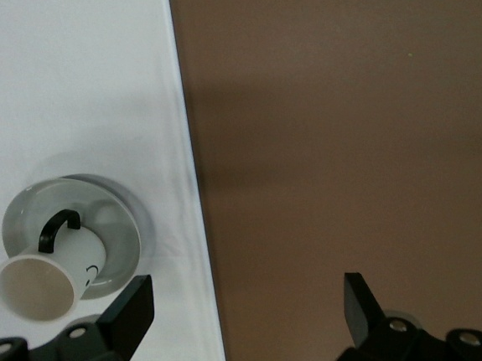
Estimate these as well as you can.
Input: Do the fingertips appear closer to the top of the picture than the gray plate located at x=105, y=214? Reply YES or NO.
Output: NO.
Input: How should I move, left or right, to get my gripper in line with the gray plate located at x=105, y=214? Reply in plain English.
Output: Left, judging by the image.
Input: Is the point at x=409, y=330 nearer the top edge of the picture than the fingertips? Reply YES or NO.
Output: NO.
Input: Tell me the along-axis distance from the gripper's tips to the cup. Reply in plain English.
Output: Roughly 209 millimeters.
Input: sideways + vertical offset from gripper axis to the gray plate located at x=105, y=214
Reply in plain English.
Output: Aligning the claw with the gray plate located at x=105, y=214 in the gripper's frame takes 213 millimeters left and 46 millimeters down.
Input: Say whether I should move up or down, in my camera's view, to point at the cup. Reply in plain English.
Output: It has to go down to point at the cup.
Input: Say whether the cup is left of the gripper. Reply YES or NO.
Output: YES
